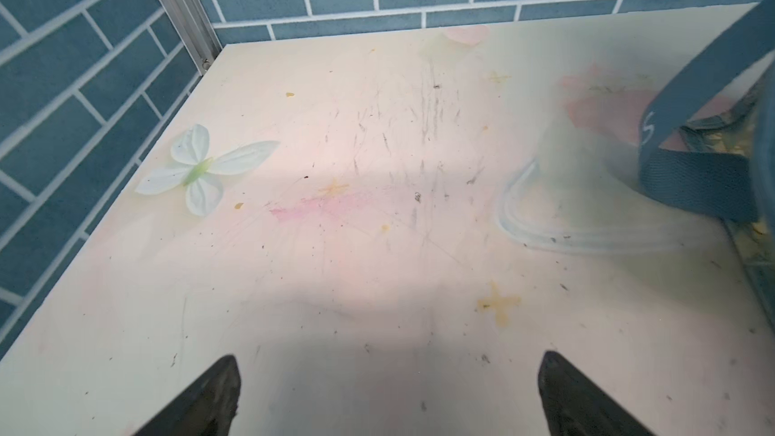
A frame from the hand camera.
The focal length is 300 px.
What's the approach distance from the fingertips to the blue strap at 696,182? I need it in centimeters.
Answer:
roughly 11.9 cm
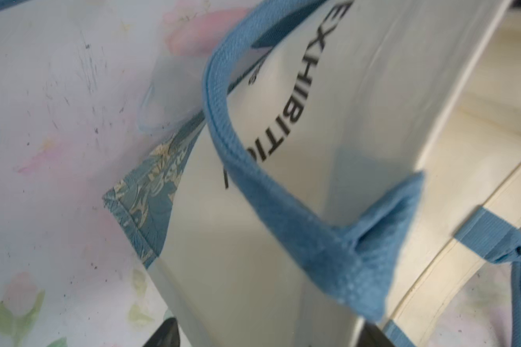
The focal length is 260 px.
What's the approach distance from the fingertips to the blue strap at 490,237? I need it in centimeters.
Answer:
roughly 13.5 cm
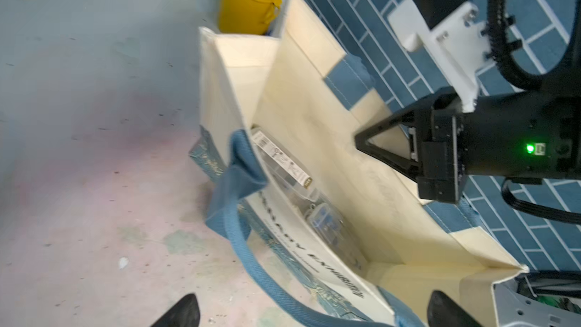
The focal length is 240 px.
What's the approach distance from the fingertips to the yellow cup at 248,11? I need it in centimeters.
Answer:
roughly 36.6 cm
